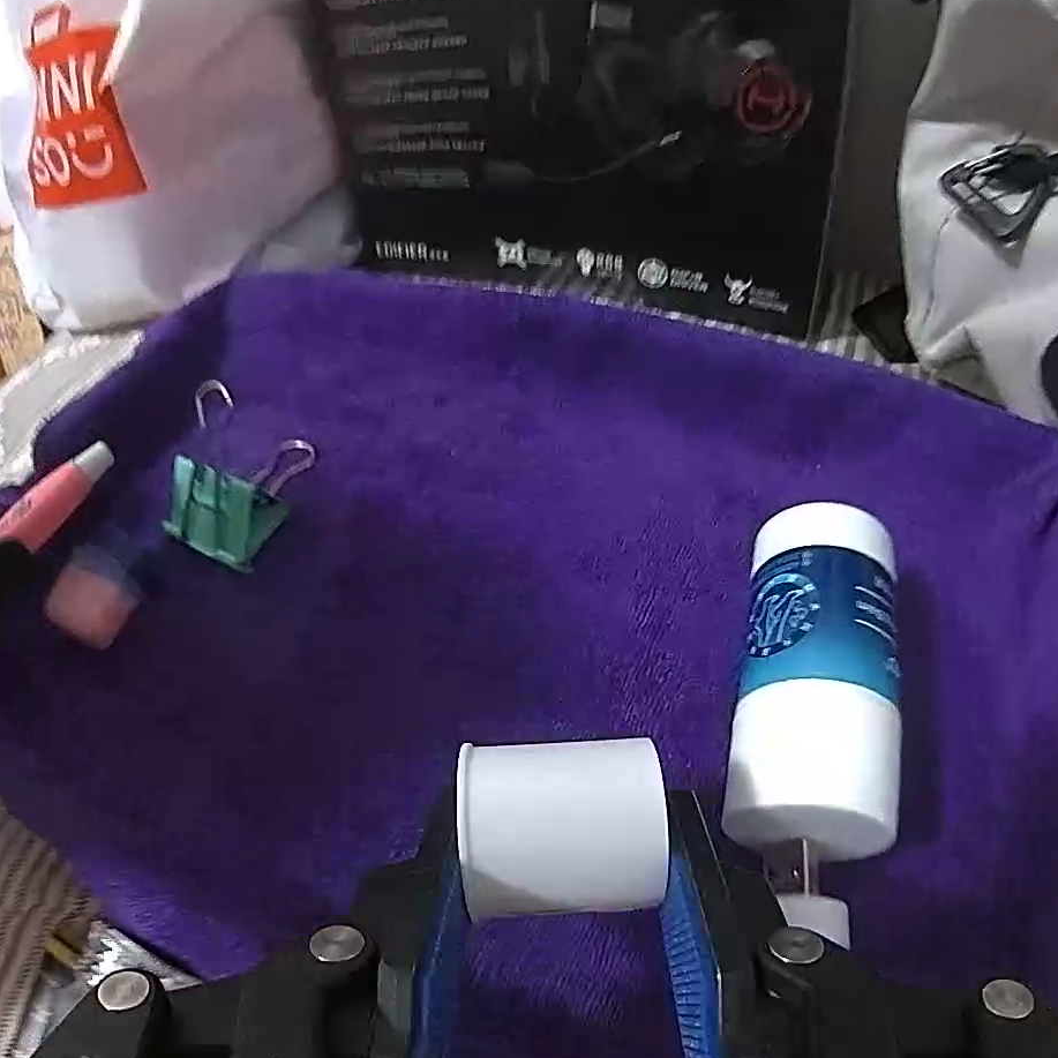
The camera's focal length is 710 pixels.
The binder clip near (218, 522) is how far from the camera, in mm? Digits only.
198
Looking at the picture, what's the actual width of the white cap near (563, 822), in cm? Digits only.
3.1
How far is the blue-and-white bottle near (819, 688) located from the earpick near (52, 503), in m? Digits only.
0.217
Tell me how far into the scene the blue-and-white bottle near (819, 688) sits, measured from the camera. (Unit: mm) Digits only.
130
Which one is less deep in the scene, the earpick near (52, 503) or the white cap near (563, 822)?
white cap
